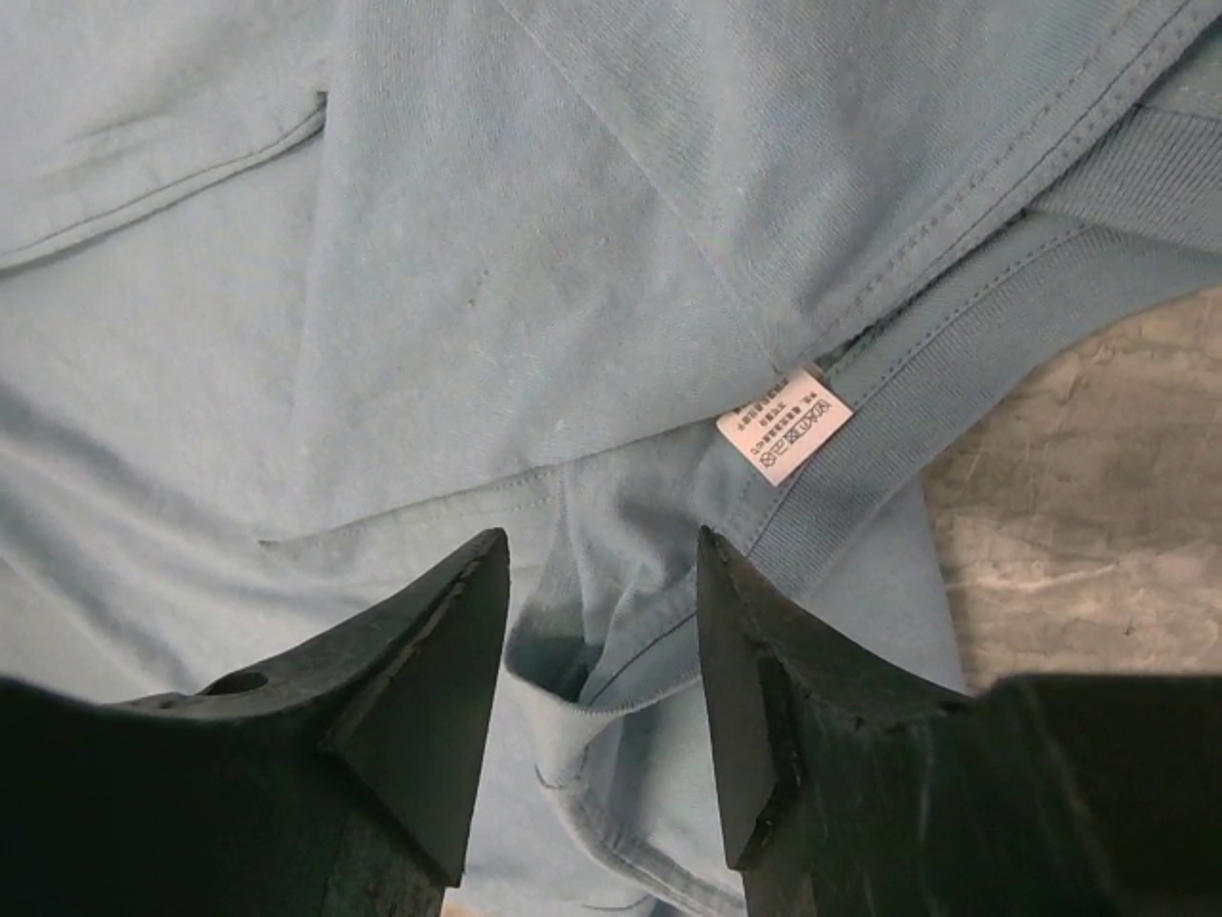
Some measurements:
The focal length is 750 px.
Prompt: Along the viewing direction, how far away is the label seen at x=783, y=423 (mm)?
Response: 177 mm

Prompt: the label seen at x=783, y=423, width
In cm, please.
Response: 1.7 cm

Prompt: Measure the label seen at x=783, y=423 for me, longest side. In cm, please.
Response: 2.6 cm

